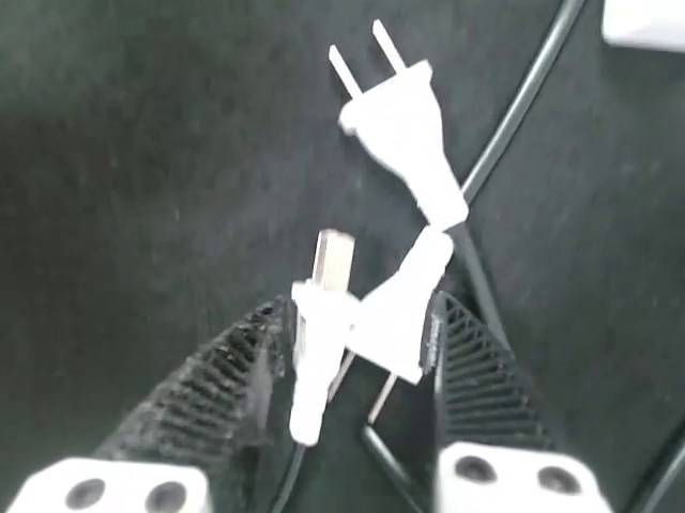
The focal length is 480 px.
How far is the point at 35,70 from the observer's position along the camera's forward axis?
0.125 meters

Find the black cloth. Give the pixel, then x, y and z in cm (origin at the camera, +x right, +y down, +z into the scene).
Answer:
(130, 128), at (-5.4, -3.1, 12.7)

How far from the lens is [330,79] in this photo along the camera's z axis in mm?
127

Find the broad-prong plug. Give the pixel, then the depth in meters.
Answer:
(319, 337), 0.117 meters

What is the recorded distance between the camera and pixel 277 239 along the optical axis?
130 mm

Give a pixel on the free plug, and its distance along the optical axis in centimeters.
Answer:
[401,133], 11.6 centimeters

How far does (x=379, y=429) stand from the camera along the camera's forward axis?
0.134m

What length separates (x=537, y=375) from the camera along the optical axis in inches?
5.27

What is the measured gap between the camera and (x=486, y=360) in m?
0.101

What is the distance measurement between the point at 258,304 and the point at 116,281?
0.038m

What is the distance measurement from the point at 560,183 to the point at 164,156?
0.343 feet

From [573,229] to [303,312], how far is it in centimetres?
7.5

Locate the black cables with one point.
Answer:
[514,119]

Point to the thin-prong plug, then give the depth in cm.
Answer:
(395, 314), 12.1 cm

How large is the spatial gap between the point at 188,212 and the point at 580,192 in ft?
0.341

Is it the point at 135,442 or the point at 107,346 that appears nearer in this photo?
the point at 135,442

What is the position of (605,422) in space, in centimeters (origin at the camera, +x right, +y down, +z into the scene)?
(7.4, 4.8, 13.5)

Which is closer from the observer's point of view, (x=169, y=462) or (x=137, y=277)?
(x=169, y=462)

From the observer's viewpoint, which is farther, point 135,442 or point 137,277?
point 137,277

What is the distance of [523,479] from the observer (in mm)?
73

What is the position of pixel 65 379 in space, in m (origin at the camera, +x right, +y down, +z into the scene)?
(-0.073, 0.035, 0.132)

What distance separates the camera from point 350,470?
135 mm
